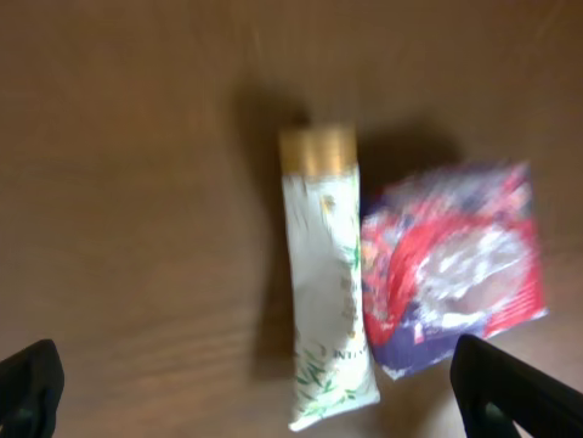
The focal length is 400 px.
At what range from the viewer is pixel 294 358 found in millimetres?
296

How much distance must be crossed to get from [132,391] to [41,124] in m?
0.182

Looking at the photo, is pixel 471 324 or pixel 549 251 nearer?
pixel 471 324

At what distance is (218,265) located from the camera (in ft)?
0.866

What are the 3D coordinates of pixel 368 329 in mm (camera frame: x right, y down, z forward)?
(48, 70, 255)

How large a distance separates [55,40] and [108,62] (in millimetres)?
30

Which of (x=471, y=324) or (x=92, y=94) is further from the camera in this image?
(x=471, y=324)

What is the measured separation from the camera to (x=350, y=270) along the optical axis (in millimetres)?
236

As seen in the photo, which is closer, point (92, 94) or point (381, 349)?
point (92, 94)

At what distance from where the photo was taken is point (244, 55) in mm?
243

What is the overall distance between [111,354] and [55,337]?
37 millimetres

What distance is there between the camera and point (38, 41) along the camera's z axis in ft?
0.678

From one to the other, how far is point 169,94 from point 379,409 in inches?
11.50

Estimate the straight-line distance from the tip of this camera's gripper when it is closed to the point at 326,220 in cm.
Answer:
13.9

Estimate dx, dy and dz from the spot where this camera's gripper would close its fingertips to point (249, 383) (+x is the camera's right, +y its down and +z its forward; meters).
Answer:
(-0.023, 0.088, 0.194)

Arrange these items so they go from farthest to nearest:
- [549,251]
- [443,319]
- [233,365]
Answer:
1. [549,251]
2. [233,365]
3. [443,319]

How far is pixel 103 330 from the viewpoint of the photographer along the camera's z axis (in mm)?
248

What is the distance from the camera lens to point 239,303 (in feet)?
0.899

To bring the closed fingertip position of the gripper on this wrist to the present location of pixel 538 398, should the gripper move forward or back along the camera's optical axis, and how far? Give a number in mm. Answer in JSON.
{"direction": "back", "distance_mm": 25}

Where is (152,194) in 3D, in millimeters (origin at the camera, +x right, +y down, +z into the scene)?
(-87, -16, 241)

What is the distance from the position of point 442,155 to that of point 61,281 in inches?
10.91

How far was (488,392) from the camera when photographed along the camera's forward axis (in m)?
0.084

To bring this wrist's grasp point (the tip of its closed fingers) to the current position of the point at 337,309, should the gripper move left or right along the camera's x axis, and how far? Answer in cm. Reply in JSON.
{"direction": "right", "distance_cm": 3.6}

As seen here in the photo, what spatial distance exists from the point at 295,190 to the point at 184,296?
107 mm

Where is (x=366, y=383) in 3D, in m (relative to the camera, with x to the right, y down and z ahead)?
(0.051, 0.113, 0.275)

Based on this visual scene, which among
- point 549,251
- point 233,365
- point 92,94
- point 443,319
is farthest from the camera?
point 549,251

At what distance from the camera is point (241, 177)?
0.257m
